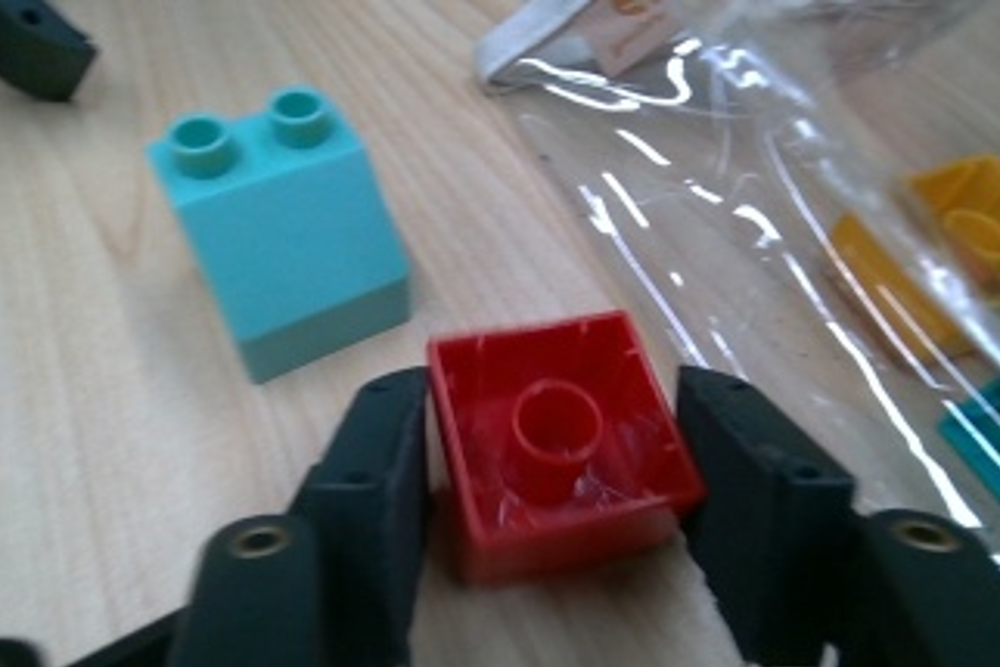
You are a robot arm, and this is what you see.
How broad is the teal block? Report lengths in centimeters.
Answer:
3
Compute the depth of the tabletop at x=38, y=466 in camera coordinates. Report lengths in centimeters.
Answer:
11
Estimate the distance from the camera to the teal block. Report lengths in centimeters.
Answer:
11
